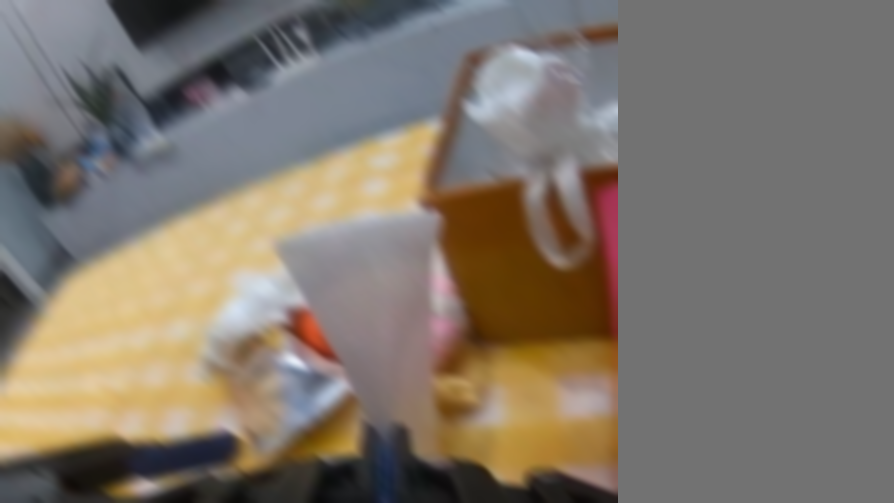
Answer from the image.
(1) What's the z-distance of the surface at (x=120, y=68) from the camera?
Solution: 2.15 m
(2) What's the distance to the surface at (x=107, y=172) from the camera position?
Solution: 2.27 m
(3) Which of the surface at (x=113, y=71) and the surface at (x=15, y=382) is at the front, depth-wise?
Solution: the surface at (x=15, y=382)
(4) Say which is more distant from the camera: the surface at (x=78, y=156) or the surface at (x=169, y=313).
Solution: the surface at (x=78, y=156)
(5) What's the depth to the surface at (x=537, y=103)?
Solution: 0.19 m
